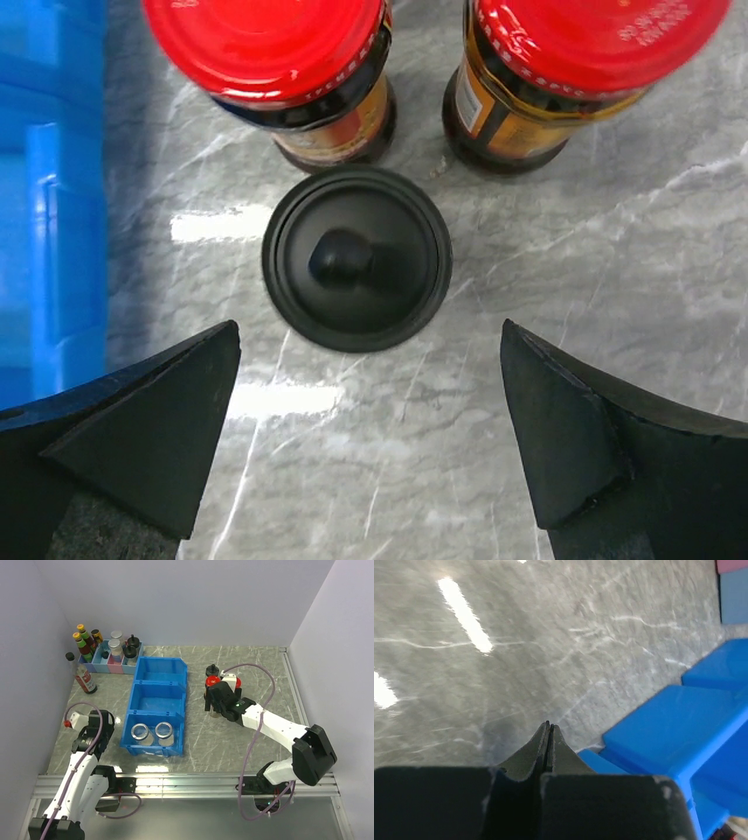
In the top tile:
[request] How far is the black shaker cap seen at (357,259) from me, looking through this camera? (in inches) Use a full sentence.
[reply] In this image, the depth of the black shaker cap seen at (357,259) is roughly 4.2 inches.
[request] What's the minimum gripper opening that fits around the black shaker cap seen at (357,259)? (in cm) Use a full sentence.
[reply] To grasp the black shaker cap seen at (357,259), the gripper must open about 6.1 centimetres.
